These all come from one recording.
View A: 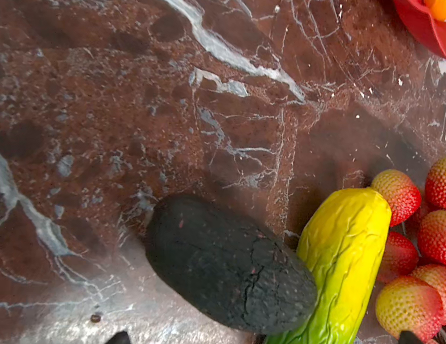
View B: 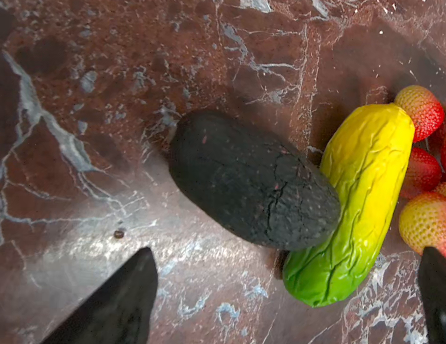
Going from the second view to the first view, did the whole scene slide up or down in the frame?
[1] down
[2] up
[1]
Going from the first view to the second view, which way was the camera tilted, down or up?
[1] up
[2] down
[2]
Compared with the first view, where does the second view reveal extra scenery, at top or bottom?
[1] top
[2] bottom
[2]
